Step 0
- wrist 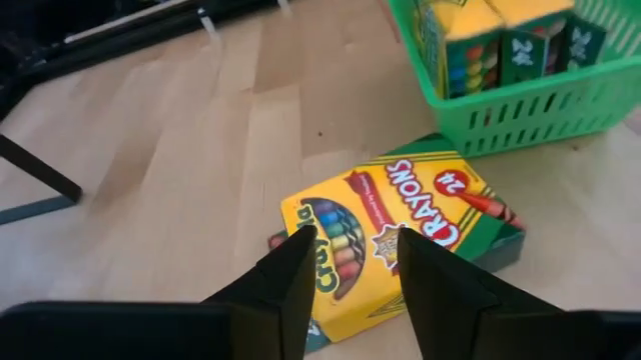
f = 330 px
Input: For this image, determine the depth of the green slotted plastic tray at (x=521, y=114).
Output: 6.6 inches.
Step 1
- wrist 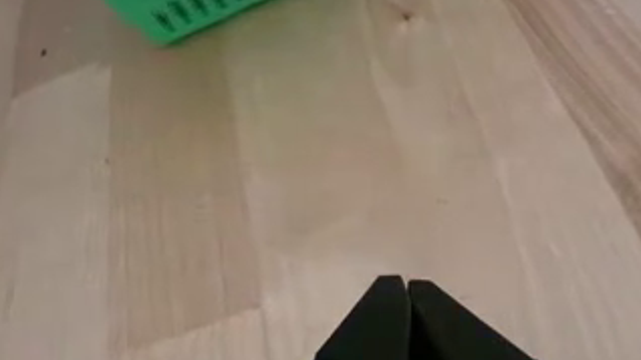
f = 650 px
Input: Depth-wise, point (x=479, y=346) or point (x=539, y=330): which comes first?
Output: Point (x=479, y=346).
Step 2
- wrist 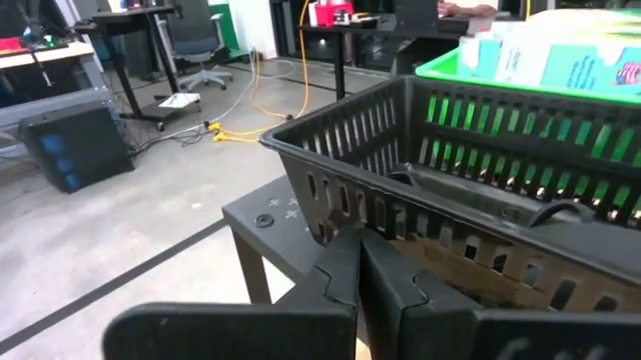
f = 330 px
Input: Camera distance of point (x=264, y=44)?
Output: 189.5 inches.
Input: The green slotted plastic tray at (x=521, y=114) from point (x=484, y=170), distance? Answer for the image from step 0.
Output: 1.4 inches.
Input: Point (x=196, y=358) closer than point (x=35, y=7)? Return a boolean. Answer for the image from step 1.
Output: True
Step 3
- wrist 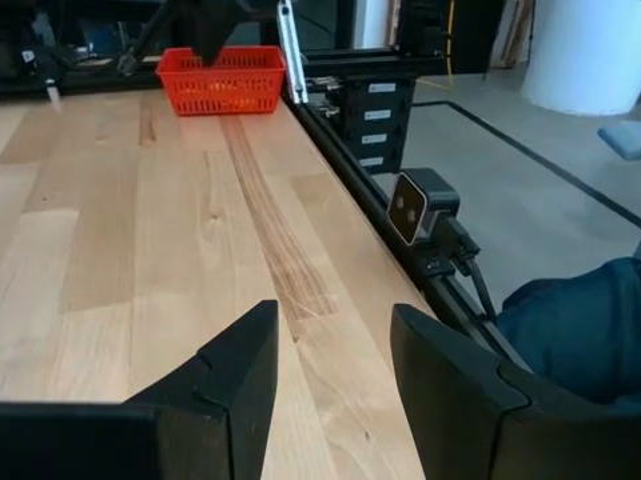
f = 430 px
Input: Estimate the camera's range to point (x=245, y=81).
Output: 19.7 inches.
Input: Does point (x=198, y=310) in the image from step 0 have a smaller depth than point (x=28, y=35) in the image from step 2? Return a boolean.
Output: True
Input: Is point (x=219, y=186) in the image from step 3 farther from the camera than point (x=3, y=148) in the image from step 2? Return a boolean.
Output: False
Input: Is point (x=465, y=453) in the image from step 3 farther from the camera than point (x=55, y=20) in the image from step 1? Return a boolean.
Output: False
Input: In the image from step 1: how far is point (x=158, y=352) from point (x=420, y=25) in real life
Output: 5.0 inches.
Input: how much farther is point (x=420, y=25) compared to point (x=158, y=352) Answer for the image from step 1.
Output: 1.4 inches.
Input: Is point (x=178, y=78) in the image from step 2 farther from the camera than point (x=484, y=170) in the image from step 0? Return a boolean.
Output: True
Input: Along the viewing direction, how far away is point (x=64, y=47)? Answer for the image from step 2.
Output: 81.8 inches.
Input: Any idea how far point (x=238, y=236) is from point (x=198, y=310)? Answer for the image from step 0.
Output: 6.7 inches.
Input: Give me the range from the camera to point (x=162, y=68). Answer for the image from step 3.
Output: 19.1 inches.
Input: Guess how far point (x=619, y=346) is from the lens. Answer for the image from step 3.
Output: 19.5 inches.
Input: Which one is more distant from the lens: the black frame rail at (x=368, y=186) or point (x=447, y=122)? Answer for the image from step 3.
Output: Point (x=447, y=122).
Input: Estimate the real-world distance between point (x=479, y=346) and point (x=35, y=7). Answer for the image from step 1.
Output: 11.1 inches.
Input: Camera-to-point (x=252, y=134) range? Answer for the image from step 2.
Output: 108.7 inches.
